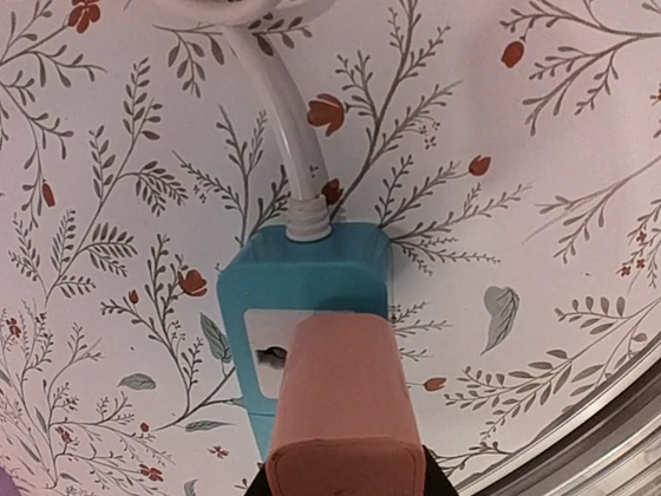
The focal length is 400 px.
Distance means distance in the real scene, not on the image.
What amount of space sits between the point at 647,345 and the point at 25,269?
0.956 feet

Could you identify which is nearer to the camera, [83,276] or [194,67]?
[194,67]

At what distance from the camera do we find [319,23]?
4.27 inches

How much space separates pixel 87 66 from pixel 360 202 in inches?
4.53

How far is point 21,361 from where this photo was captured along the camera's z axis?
0.196m

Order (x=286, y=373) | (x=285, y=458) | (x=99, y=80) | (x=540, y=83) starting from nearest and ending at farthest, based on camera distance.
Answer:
(x=285, y=458) → (x=286, y=373) → (x=540, y=83) → (x=99, y=80)

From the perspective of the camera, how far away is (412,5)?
0.335ft

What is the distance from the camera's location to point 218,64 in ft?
0.385

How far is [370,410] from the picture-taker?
65 millimetres

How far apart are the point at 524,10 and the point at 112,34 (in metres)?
0.138

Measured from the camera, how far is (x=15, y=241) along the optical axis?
0.160 metres

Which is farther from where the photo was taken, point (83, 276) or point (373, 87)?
point (83, 276)

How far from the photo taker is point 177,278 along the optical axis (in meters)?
0.149

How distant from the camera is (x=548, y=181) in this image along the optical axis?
114 millimetres

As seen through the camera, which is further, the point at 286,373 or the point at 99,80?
the point at 99,80

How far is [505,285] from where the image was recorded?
129mm

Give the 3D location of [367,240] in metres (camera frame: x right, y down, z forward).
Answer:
(0.011, -0.002, 0.116)

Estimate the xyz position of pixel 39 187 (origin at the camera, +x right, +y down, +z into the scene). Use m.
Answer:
(-0.130, -0.028, 0.146)

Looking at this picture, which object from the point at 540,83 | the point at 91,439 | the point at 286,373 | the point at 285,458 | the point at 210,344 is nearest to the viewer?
the point at 285,458

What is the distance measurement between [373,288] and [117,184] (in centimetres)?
10.6

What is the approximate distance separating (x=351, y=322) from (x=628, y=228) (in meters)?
0.104

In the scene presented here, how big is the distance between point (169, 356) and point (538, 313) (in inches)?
6.02

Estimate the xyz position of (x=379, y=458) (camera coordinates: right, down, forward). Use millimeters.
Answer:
(8, 34, 59)
